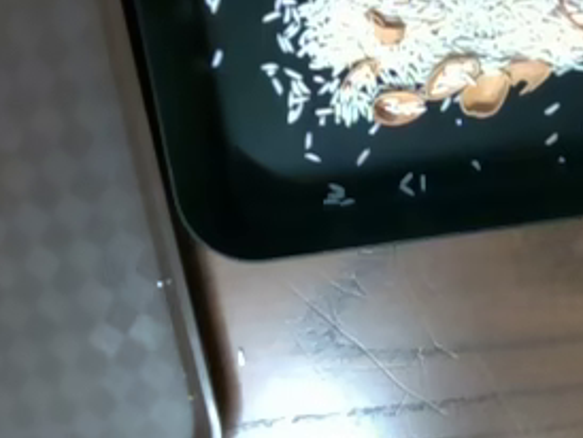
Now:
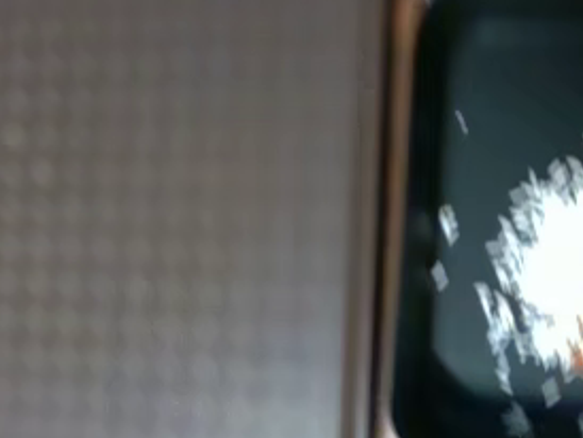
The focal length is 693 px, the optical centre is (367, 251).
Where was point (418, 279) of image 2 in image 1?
[194, 71]
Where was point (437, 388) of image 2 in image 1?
[243, 184]
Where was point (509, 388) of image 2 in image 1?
[317, 156]
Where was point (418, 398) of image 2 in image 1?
[224, 200]
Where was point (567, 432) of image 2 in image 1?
[387, 192]
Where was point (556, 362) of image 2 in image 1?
[360, 121]
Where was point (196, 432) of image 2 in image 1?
[5, 299]
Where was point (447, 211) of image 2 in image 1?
out of view
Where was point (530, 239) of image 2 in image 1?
out of view
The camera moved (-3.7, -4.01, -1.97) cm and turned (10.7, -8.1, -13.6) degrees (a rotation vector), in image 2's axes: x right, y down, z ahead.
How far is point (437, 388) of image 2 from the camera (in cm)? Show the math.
Same point in image 1: (243, 184)
Lens distortion: small
Without the rotation = (243, 184) rotated by (-10.7, 8.1, 13.6) degrees = (346, 297)
Disparity in x = 346 − 437 = -91 px
Pixels from centre = 346 − 367 = -21 px
Depth = (focal length × move right − pixels from centre × move ahead) ÷ disparity = (693 × (-3.7) − (-21) × (-1.97)) ÷ (-91) = (-2564.1 − 41.37) ÷ (-91) = -2605.47 ÷ (-91) = 28.6 cm
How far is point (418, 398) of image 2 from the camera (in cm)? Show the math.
Same point in image 1: (224, 200)
Lens distortion: small
Without the rotation = (224, 200) rotated by (-10.7, 8.1, 13.6) degrees = (324, 308)
Disparity in x = 324 − 418 = -94 px
Pixels from centre = 324 − 367 = -43 px
Depth = (focal length × move right − pixels from centre × move ahead) ÷ disparity = (693 × (-3.7) − (-43) × (-1.97)) ÷ (-94) = (-2564.1 − 84.71) ÷ (-94) = -2648.81 ÷ (-94) = 28.2 cm
